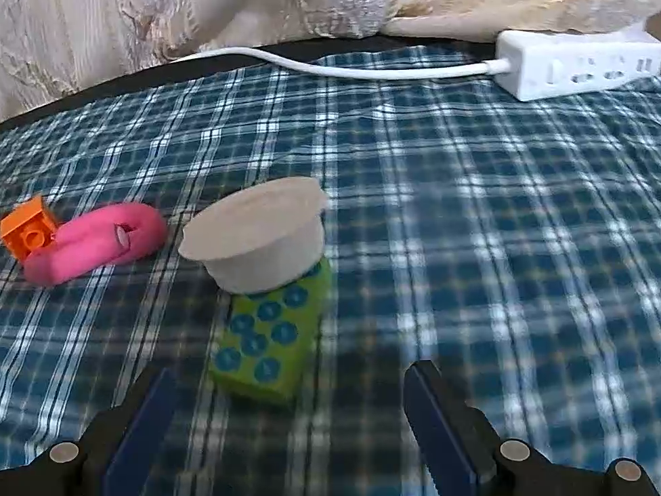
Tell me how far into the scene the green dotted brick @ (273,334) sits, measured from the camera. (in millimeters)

147 mm, roughly.

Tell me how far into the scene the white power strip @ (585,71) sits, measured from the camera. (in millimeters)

228 mm, roughly.

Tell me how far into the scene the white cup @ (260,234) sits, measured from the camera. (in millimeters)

152 mm, roughly.

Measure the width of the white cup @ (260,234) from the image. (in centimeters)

It's about 4.8 cm across.

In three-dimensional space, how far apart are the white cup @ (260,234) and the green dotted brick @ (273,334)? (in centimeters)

I'd say 3.6 cm.

